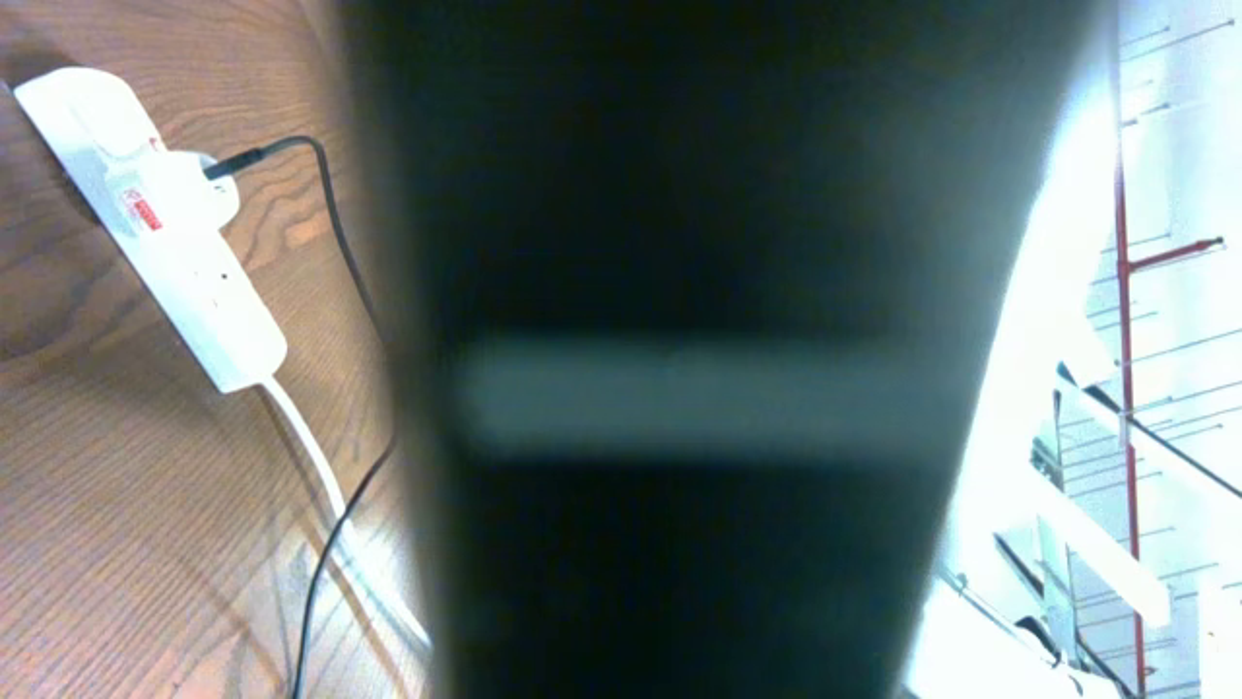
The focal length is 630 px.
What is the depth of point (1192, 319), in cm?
291.8
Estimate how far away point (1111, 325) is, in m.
2.99
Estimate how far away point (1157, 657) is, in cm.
340.3
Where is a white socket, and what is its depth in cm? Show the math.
Pixel: (195, 282)
Opposite edges: (121, 250), (226, 176)
Span in the image = √((226 − 121)² + (250 − 176)²) = 128 px
True span ≈ 7.4 cm
Depth = focal length × true span / span in the image = 630 × 7.4 / 128 = 36.4 cm
